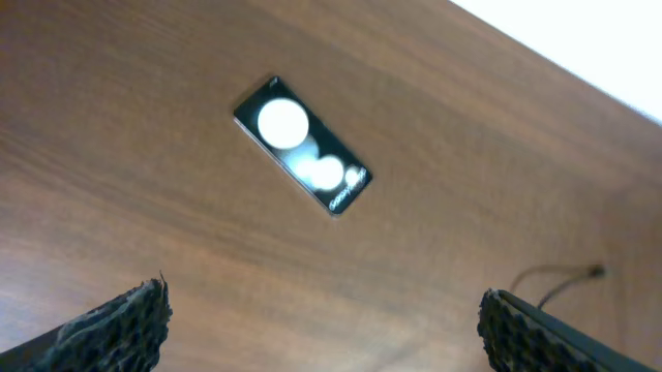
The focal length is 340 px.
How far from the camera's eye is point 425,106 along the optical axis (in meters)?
0.433

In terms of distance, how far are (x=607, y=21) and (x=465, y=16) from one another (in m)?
0.168

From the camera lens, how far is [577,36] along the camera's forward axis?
44.8 centimetres

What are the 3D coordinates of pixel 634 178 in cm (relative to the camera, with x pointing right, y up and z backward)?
(46.1, 1.3, -50.4)

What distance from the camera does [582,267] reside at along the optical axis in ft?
1.510

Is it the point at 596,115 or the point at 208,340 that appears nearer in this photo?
the point at 208,340

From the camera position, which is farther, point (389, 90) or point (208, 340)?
point (389, 90)

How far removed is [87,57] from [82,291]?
0.237 metres

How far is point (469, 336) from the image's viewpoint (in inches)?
16.00

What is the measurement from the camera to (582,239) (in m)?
0.467

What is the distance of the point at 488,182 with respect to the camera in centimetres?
44.1

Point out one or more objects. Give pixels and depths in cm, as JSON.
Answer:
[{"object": "phone", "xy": [301, 145], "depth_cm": 38.4}]

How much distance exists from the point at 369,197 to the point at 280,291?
5.76 inches

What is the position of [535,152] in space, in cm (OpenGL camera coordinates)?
(28.5, 4.8, -46.6)

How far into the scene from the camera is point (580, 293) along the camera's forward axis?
0.454m

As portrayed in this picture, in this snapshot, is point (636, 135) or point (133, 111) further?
point (636, 135)

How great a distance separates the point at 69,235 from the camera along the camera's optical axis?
0.322 meters

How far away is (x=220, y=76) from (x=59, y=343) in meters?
0.357
